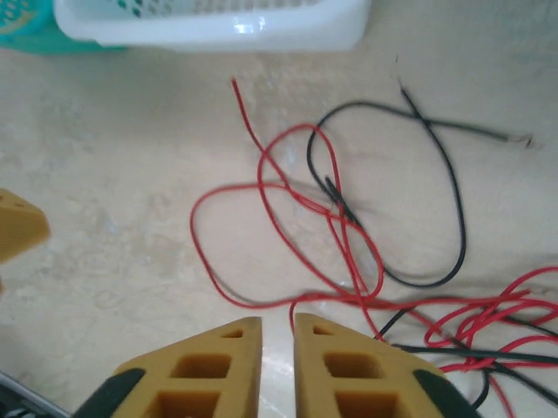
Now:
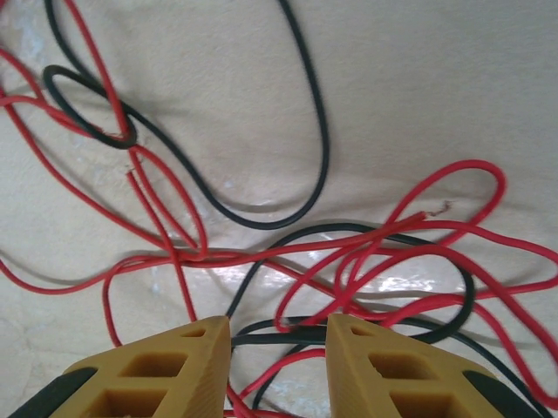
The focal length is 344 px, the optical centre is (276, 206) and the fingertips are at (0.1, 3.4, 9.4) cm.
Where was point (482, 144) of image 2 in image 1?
out of view
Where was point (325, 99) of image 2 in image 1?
[466, 219]
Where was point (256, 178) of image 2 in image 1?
[413, 257]
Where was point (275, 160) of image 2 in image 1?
[427, 248]
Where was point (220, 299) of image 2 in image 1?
[368, 332]
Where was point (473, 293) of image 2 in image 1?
out of view
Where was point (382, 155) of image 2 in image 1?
[498, 257]
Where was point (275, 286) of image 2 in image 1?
[410, 328]
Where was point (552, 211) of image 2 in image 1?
out of view
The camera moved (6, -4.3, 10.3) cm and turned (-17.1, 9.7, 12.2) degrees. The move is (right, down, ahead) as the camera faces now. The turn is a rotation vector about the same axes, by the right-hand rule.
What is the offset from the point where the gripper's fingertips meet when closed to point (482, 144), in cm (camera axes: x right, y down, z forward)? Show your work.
Same point in image 1: out of view, so can't triangulate
Depth ≈ 12.2 cm
Right of the camera = (x - centre x) · depth / focal length = (482 - 276) · 12.2 / 344 = 7.3 cm
Down from the camera = (y - centre y) · depth / focal length = (144 - 206) · 12.2 / 344 = -2.2 cm
Offset = (right, down, depth) - fingertips = (7.3, -2.2, 12.2) - (0.1, 3.4, 9.4) = (7.2, -5.6, 2.8) cm
Is that point where the fingertips would close? no
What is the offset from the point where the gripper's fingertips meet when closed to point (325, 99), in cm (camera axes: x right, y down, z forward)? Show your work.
Same point in image 1: (466, 219)
Lens distortion: small
With the camera's turn undone = (466, 219) rotated by (17.1, -9.7, -12.2) degrees = (391, 84)
Disparity in x = 391 - 325 = 66 px
Pixels from centre = 391 - 276 = 115 px
Depth = (focal length · move right - pixels from centre · move ahead) / disparity = (344 · 6 - 115 · 10.3) / 66 = (2064 - 1184.5) / 66 = 879.5 / 66 = 13.3 cm
Right of the camera = (x - centre x) · depth / focal length = (325 - 276) · 13.3 / 344 = 1.9 cm
Down from the camera = (y - centre y) · depth / focal length = (99 - 206) · 13.3 / 344 = -4.1 cm
Offset = (right, down, depth) - fingertips = (1.9, -4.1, 13.3) - (0.1, 3.4, 9.4) = (1.8, -7.5, 3.9) cm
Is that point where the fingertips would close? no
